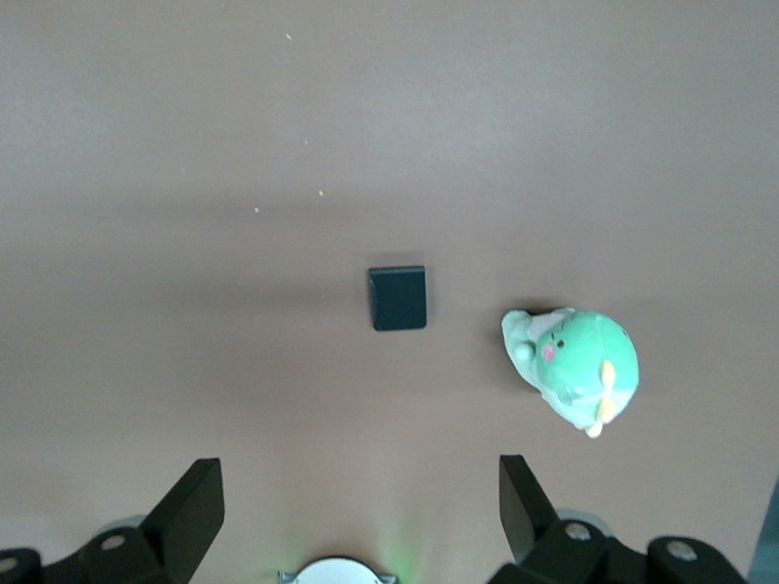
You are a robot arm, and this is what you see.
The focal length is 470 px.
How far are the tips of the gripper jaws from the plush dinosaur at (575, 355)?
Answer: 14.5in
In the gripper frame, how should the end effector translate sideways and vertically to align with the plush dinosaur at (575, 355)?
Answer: 7.8in to the right and 1.5in down
